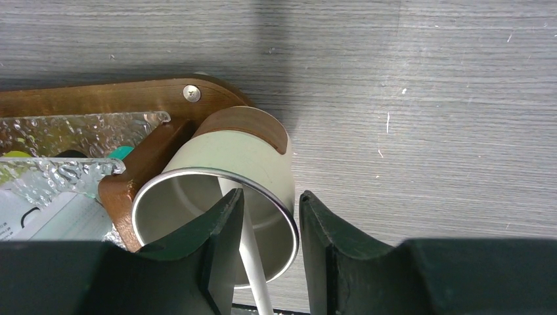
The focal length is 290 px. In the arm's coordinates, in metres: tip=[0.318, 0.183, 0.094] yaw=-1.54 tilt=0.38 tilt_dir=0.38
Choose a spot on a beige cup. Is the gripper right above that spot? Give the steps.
Beige cup: pixel (236, 150)
Going straight down, the gripper lands at: (285, 131)
Error right in the image ≈ -0.014 m
Error up in the image ≈ 0.029 m, ignoring height (the point only appears below the landing spot because of the viewpoint)
Image right, in the arm's axes = (cos(yaw), sin(yaw)) = (cos(-1.54), sin(-1.54)) = (0.031, -1.000)
Image up, in the arm's axes = (-sin(yaw), cos(yaw)) = (1.000, 0.031)
Move = error right * image right + error up * image up = -0.014 * (0.031, -1.000) + 0.029 * (1.000, 0.031) = (0.029, 0.015) m
Goal = tip + move = (0.318, 0.183) + (0.029, 0.015) = (0.347, 0.198) m
Distance to move = sqrt(0.029^2 + 0.015^2) = 0.033 m
Lined up (within 0.02 m)? 0.033 >= 0.02, so no
